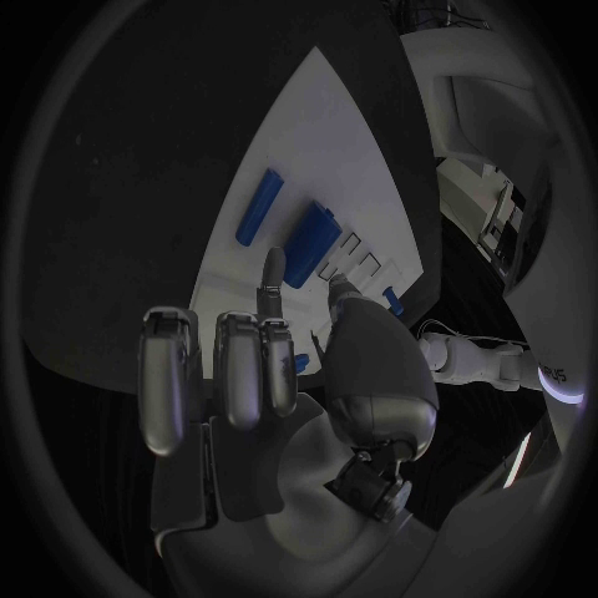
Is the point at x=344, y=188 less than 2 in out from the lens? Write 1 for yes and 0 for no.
0
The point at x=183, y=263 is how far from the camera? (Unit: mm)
132 mm.
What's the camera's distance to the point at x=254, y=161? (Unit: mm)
103 mm.
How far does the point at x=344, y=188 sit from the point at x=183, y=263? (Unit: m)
0.159 m.
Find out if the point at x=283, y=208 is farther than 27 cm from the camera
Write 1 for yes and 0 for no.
0
